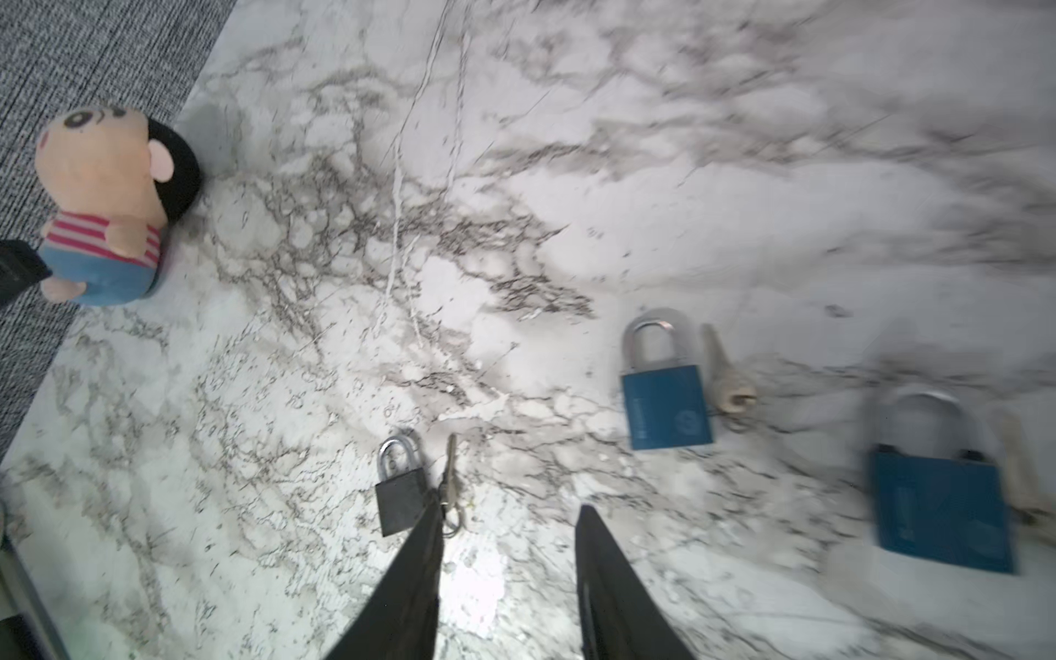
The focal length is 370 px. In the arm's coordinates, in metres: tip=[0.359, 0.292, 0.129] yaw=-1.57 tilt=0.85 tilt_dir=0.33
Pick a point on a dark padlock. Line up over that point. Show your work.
Dark padlock: at (400, 496)
Spot straight below the gripper: (581, 486)
Offset right in the image: about -0.104 m
Offset up in the image: about -0.007 m
Image right, in the arm's axes = (cos(yaw), sin(yaw)) = (cos(-1.57), sin(-1.57)) = (0.001, -1.000)
Image up, in the arm's axes = (-sin(yaw), cos(yaw)) = (1.000, 0.001)
Move = offset right * image right + offset up * image up = -0.104 * (0.001, -1.000) + (-0.007) * (1.000, 0.001) = (-0.007, 0.104) m
Target = tip + move = (0.359, 0.292) + (-0.007, 0.104) = (0.352, 0.396) m
Length of the move = sqrt((-0.007)^2 + 0.104^2) = 0.104 m
Lined up before moving (within 0.02 m)? 0.104 >= 0.02, so no
